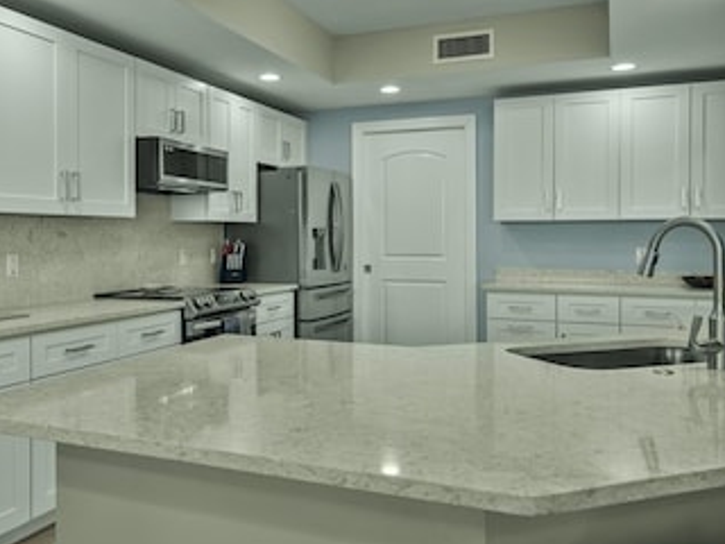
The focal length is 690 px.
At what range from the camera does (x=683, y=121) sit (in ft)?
15.2

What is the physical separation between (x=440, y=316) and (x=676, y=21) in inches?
106

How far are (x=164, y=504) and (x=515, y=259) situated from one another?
4264mm

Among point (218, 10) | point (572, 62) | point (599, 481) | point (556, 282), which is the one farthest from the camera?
point (556, 282)

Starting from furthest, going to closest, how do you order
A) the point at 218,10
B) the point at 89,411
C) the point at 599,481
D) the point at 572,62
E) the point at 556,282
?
1. the point at 556,282
2. the point at 572,62
3. the point at 218,10
4. the point at 89,411
5. the point at 599,481

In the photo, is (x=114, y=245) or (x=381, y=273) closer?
(x=114, y=245)

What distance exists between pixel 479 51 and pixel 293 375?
346 cm

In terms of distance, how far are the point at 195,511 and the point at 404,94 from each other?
13.9 ft

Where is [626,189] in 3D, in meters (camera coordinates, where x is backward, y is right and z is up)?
(-4.78, 1.76, 0.56)

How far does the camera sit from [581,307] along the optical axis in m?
4.65

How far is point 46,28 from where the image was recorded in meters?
3.10

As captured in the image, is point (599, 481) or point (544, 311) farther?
point (544, 311)

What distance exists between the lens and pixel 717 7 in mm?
3424

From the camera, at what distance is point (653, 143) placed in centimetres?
471

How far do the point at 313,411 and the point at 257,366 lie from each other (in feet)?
1.60

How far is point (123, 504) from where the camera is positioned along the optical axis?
144cm

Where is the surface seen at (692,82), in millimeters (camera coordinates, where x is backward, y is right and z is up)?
(-4702, 2161, 1251)

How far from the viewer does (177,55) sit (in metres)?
4.03

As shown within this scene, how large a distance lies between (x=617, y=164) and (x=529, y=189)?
598 millimetres

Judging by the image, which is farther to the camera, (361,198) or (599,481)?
(361,198)

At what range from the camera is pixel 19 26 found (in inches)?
116

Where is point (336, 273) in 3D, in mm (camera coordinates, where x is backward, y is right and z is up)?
(-5267, -212, -8)

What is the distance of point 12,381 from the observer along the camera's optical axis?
2610 mm
